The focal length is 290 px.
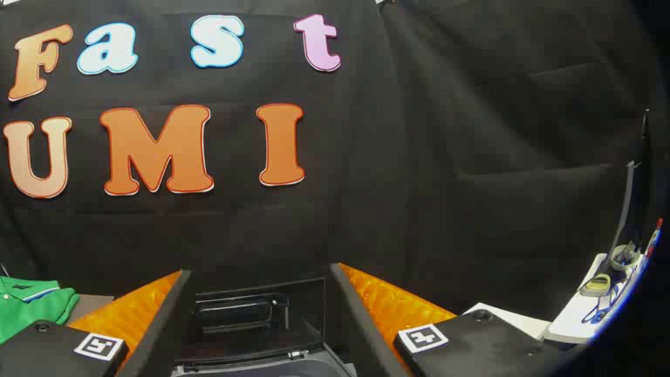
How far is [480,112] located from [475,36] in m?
0.362

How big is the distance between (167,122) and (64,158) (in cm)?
41.6

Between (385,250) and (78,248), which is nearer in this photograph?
(78,248)

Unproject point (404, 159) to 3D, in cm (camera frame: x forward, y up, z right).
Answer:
(121.1, 13.6, 30.4)

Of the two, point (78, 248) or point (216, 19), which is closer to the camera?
point (78, 248)

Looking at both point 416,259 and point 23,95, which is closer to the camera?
point 23,95

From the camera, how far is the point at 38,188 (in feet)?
1.989

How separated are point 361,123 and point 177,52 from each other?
76.9 centimetres

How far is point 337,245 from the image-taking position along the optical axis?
1.125 metres

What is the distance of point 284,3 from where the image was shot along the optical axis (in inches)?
37.99

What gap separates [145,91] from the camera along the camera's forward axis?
0.751 m

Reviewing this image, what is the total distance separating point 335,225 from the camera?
1104mm

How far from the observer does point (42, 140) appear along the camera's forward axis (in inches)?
23.25

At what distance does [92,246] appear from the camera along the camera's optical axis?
73.1 centimetres

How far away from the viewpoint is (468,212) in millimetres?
1034

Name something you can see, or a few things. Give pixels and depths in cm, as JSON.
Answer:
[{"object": "black cloth wall", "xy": [478, 138], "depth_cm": 99.2}]

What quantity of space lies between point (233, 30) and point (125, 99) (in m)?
0.507

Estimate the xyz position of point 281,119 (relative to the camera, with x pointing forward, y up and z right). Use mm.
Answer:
(965, 275, -183)
